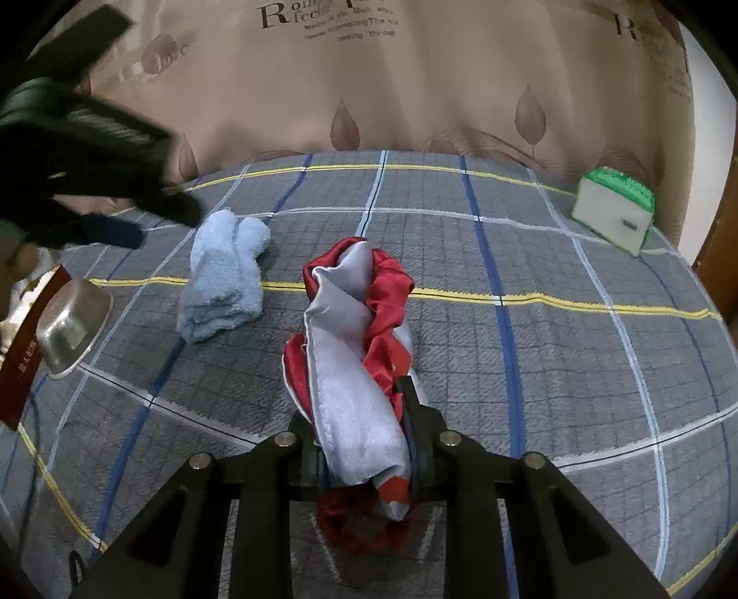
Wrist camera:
Looking at this photo, what's the depth of the bedcover seen at <554, 369>?
Answer:
about 0.135 meters
Does the beige leaf-print curtain seen at <415, 92> lie farther from the camera than the surface at <347, 339>?
Answer:
yes
How far back from the lens is the surface at <186, 454>?
Answer:
about 0.114 meters
Between the surface at <159, 428> and the surface at <496, 481>, how far is it?
Answer:
about 0.170 meters
Compare the depth of the surface at <574, 477> and the surface at <496, 481>; which is closer to the camera?
Answer:
the surface at <496, 481>
